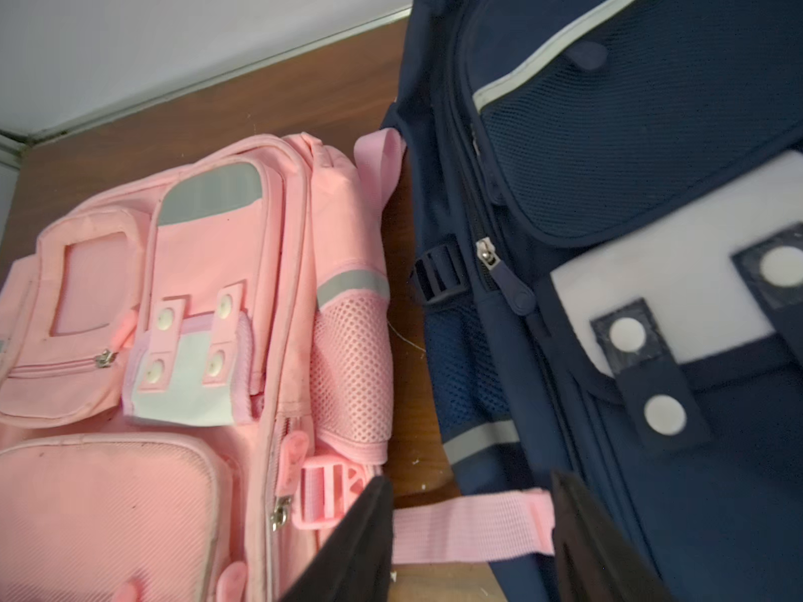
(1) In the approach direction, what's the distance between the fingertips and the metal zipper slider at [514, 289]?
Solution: 10.6 cm
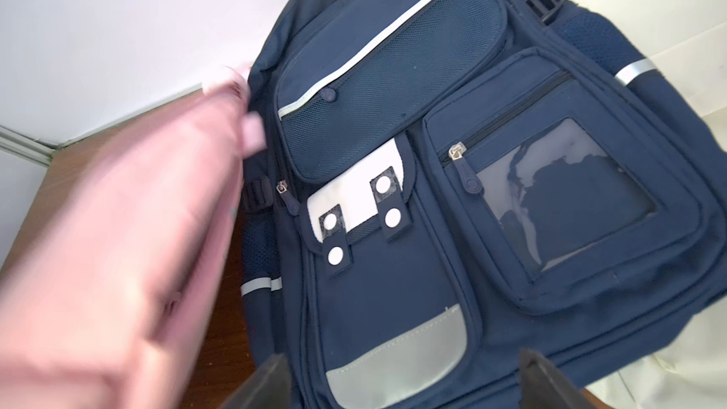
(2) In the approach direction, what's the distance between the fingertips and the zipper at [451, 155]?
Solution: 15.8 cm
